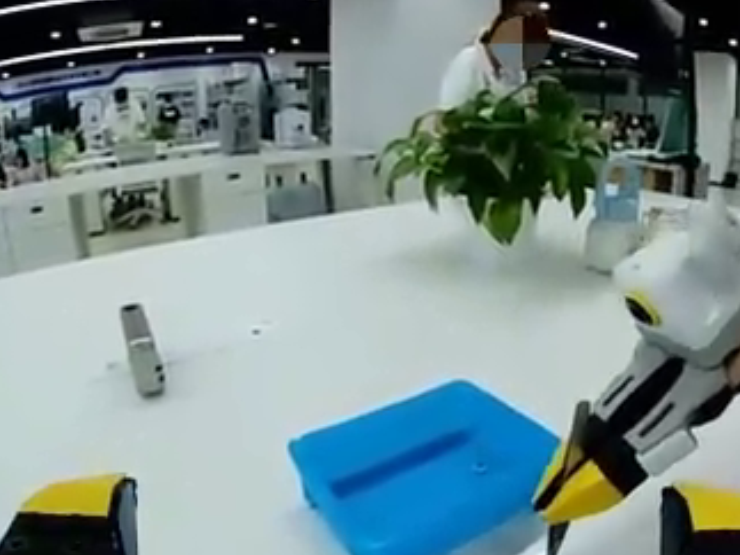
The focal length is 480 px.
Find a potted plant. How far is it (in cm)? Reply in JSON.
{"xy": [498, 152], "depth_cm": 71.3}
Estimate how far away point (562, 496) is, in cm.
24.2
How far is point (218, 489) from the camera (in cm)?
33.2
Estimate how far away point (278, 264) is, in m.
0.881
